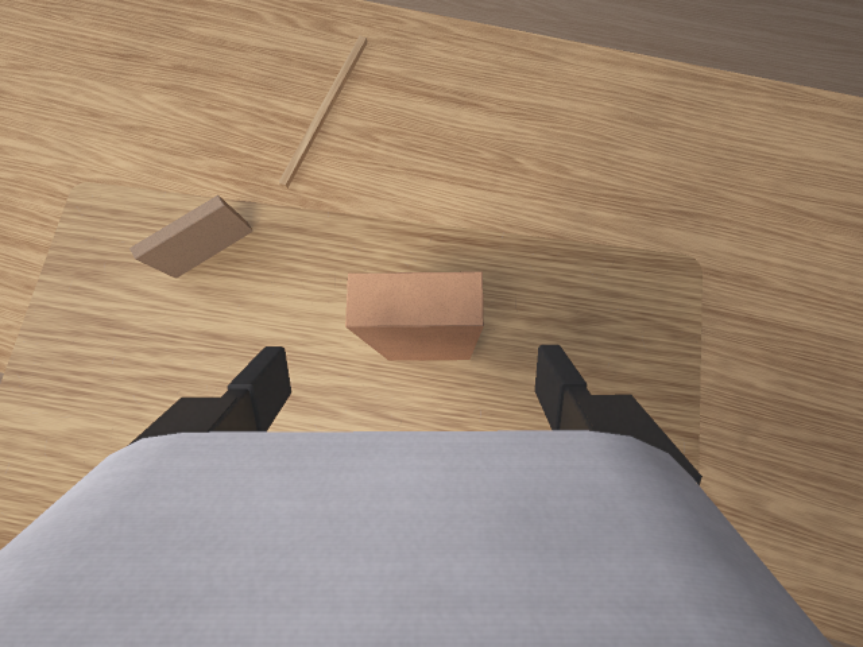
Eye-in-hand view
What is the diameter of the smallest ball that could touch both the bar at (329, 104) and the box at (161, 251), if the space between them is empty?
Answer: 5 centimetres.
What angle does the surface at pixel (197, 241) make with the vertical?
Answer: 0°.
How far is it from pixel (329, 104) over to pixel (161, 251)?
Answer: 24 centimetres.
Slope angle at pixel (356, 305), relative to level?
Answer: 0°.
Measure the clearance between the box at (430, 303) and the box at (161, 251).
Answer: 19 centimetres.
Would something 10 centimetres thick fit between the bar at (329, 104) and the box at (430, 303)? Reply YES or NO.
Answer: YES.
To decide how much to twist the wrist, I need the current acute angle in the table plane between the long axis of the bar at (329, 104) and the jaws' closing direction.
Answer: 66°.
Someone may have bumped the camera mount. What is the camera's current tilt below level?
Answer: 78°.
